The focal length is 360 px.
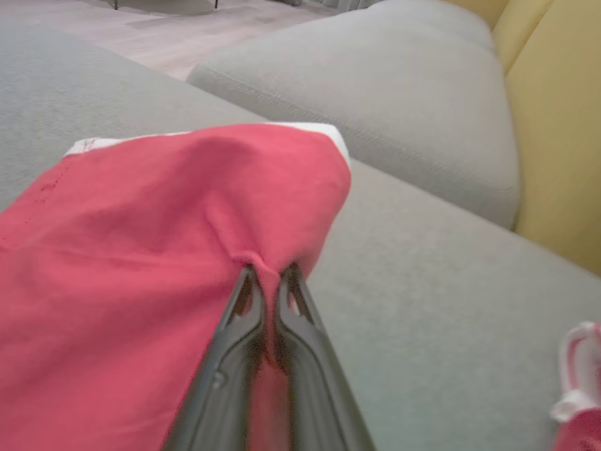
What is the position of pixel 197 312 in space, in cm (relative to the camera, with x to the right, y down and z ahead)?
(-3.0, 2.5, 10.0)

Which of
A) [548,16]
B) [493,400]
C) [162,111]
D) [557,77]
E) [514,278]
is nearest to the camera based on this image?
[493,400]

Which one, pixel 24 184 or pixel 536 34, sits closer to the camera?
pixel 24 184

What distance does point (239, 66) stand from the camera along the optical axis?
1.882 feet

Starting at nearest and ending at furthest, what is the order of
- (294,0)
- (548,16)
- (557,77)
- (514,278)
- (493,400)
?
1. (493,400)
2. (514,278)
3. (557,77)
4. (548,16)
5. (294,0)

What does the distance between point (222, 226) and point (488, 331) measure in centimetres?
18.4

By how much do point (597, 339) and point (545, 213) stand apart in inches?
14.10

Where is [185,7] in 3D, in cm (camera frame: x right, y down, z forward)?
(-69.6, -131.4, 213.2)

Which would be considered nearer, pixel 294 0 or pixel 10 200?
pixel 10 200

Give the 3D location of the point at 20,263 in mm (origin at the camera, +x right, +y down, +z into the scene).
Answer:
(-92, 12, 107)

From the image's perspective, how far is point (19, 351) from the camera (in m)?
0.093

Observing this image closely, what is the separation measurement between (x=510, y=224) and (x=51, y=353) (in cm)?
57.4

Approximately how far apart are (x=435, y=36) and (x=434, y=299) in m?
1.099

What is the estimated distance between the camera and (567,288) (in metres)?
0.288

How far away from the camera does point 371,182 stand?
0.329 meters

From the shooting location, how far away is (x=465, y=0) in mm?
2329

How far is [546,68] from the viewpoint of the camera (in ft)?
2.761

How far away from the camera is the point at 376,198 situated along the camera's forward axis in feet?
1.005

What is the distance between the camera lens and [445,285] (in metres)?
0.238

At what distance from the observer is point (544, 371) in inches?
8.06

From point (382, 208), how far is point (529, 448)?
17.9 centimetres

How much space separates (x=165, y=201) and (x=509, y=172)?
57.1 cm

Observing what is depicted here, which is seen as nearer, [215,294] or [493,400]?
[215,294]
